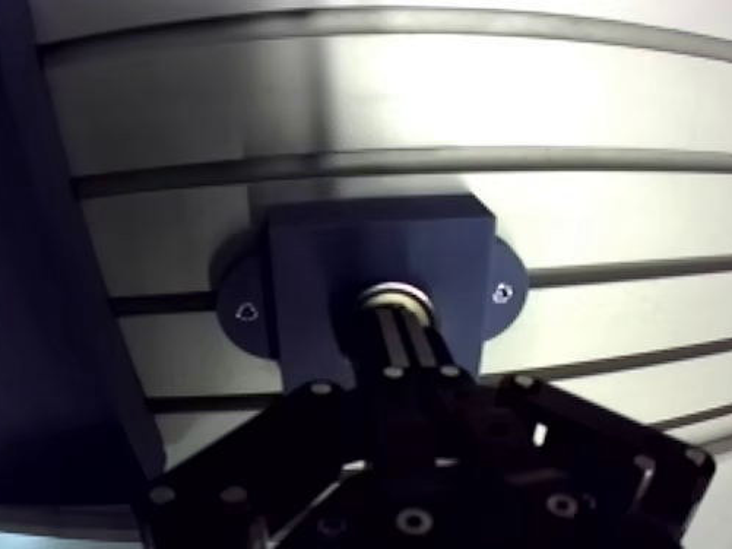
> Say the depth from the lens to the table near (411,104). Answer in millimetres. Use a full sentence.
In camera coordinates, the table near (411,104) has a depth of 186 millimetres.
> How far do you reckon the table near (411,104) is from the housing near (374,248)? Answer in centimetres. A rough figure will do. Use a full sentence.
The straight-line distance between the table near (411,104) and the housing near (374,248) is 5 centimetres.
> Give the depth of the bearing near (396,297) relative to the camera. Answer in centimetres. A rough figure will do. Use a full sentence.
The distance from the camera to the bearing near (396,297) is 18 centimetres.
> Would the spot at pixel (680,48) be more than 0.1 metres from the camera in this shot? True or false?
true
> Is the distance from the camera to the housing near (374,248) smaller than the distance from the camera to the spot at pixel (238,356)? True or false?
true
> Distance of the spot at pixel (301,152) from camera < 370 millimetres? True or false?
true
